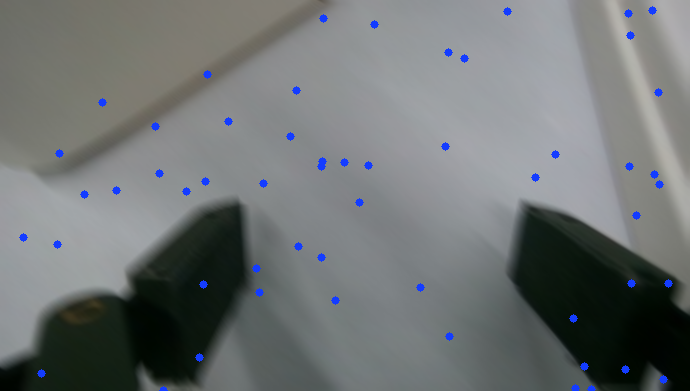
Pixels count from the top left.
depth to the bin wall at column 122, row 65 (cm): 11
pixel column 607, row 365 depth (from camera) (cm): 6
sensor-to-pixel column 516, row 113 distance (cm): 13
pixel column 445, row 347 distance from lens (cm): 10
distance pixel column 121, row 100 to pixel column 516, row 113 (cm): 14
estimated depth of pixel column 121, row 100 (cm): 11
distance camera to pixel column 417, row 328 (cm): 10
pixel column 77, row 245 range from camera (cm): 11
